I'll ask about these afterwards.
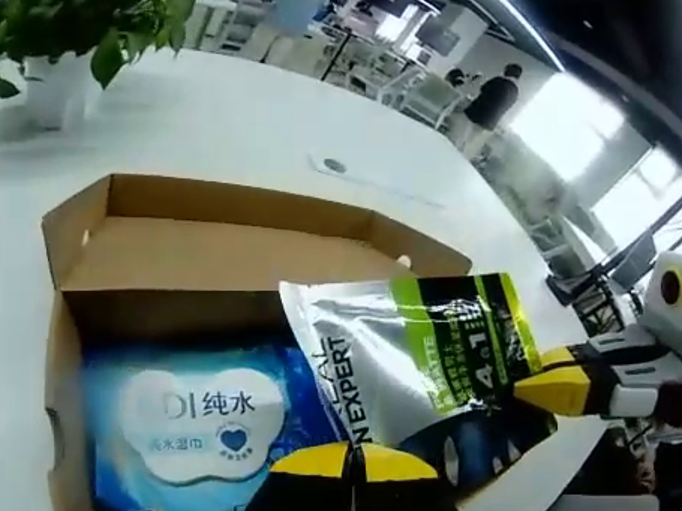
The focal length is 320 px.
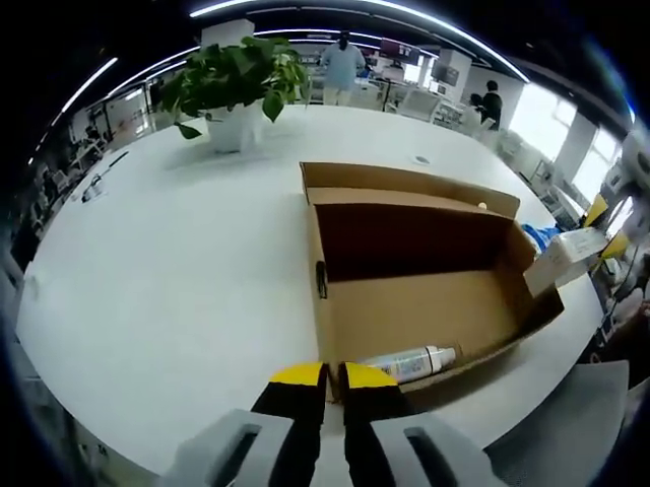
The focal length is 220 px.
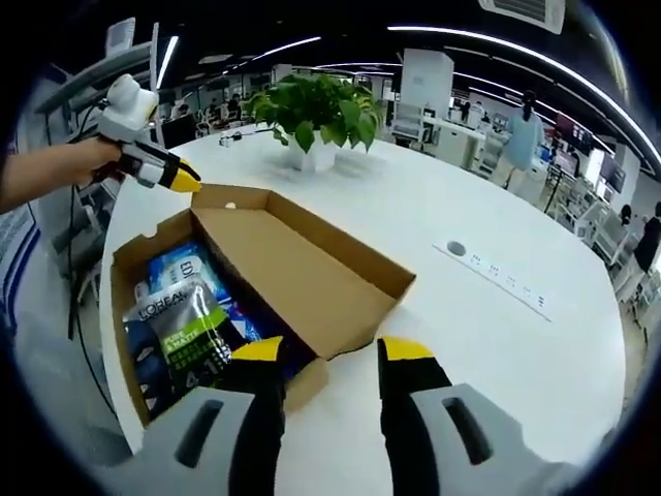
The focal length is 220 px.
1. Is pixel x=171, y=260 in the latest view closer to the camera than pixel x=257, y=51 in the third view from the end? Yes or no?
Yes
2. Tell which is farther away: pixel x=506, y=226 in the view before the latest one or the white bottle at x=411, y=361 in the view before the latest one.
Pixel x=506, y=226 in the view before the latest one
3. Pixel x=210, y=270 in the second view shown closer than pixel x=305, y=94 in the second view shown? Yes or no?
Yes
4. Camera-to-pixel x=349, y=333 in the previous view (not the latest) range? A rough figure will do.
0.2m
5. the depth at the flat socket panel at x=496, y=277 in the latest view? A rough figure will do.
0.3m
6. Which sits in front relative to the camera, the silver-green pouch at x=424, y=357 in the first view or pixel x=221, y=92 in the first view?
The silver-green pouch at x=424, y=357 in the first view
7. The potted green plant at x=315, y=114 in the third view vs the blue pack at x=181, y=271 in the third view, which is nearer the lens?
The blue pack
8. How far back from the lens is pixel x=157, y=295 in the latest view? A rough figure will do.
0.2m
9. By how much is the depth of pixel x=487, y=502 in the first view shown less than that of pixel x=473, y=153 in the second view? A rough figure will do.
0.5m
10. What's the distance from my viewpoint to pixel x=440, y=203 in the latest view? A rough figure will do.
0.5m
